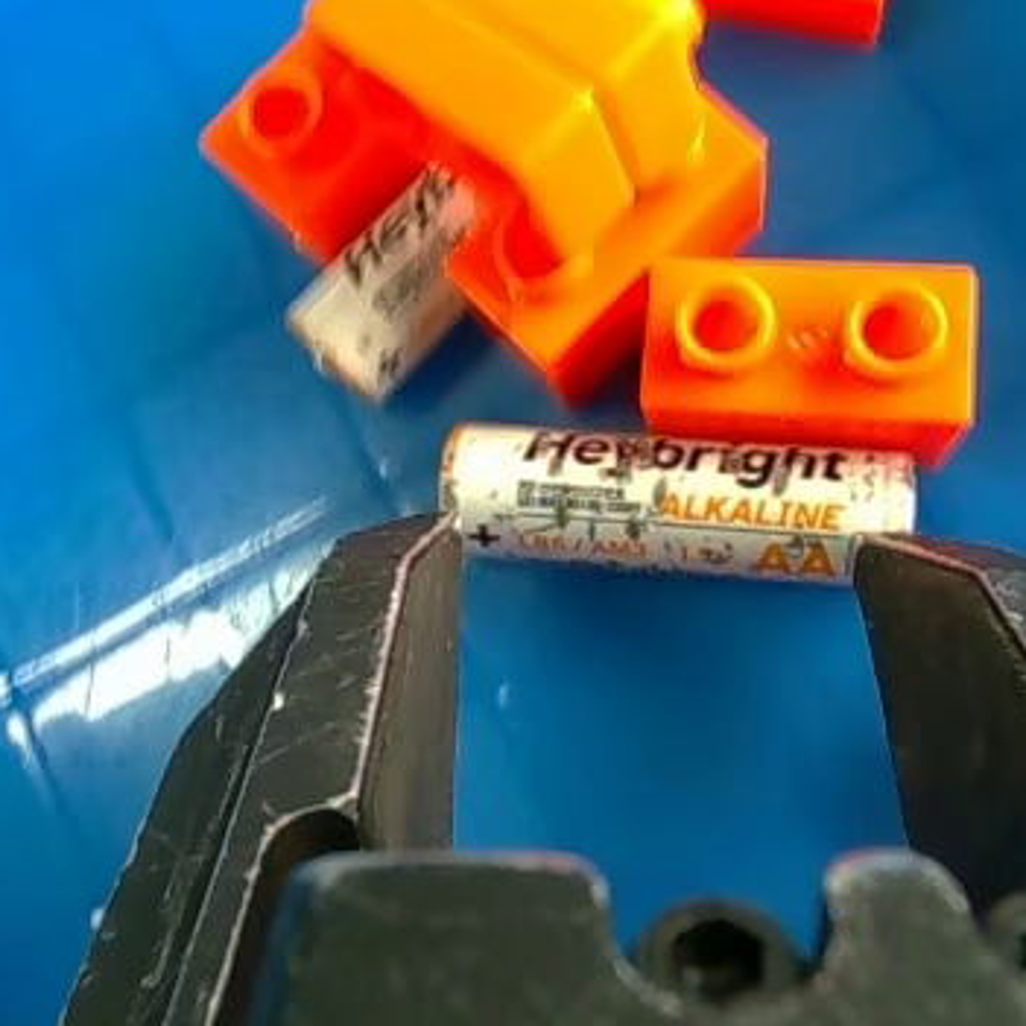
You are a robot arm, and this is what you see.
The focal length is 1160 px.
I'm about to grab the battery. How wide is it? Use cm.
1.4 centimeters

The battery length? Use cm.
4.9 centimeters

From the camera, how far is the battery? Use cm.
11.7 centimeters

